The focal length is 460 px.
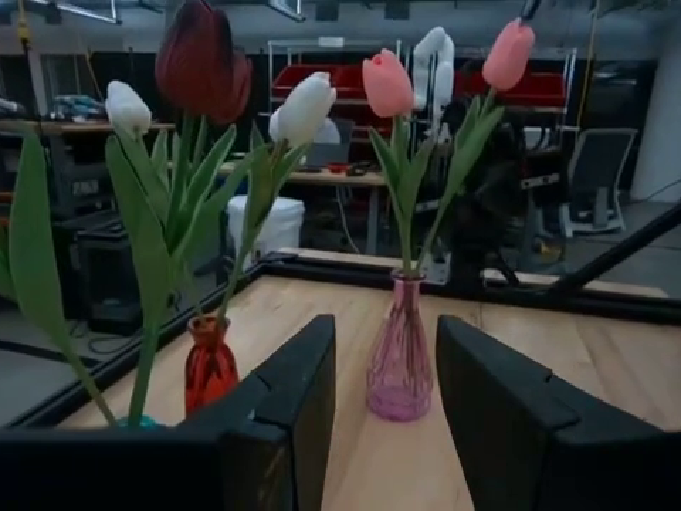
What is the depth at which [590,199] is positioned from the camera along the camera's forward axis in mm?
2837

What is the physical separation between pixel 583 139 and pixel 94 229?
273.1 cm

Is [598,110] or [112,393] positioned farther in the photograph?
[598,110]

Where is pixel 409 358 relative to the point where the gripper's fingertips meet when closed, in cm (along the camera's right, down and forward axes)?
(5.5, 8.1, 33.8)

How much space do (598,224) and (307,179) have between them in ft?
6.031

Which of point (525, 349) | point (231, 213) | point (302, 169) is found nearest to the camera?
point (525, 349)

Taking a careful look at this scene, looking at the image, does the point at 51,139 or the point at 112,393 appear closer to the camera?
the point at 112,393

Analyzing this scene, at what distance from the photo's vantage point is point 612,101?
431.7 centimetres

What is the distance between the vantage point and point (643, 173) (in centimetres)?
440.2

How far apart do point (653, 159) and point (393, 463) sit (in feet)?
16.709

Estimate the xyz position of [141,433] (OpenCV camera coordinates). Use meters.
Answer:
(-0.015, 0.014, 0.035)

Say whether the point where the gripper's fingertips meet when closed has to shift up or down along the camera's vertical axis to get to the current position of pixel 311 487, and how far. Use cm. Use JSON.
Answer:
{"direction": "down", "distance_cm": 1.9}

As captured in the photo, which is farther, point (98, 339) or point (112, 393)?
point (98, 339)

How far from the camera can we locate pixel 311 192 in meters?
3.419

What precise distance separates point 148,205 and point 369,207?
295.5 cm

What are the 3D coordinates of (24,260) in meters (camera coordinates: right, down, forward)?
(-0.134, 0.002, 0.196)

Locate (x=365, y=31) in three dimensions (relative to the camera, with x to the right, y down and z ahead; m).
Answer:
(0.243, -2.172, 4.466)

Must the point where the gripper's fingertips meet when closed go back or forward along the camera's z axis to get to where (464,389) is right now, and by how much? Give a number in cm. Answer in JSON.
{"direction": "back", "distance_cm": 2.3}

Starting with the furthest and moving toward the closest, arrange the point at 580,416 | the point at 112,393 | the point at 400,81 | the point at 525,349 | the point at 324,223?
1. the point at 324,223
2. the point at 525,349
3. the point at 112,393
4. the point at 400,81
5. the point at 580,416

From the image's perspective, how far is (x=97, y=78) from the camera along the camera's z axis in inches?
179.31

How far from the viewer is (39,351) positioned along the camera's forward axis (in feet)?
7.020

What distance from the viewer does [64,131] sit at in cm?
319.2

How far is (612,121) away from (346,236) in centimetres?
294.9

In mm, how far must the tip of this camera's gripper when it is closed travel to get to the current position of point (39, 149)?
163

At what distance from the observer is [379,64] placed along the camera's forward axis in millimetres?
336

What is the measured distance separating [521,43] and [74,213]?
141.12 inches

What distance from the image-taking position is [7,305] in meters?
2.607
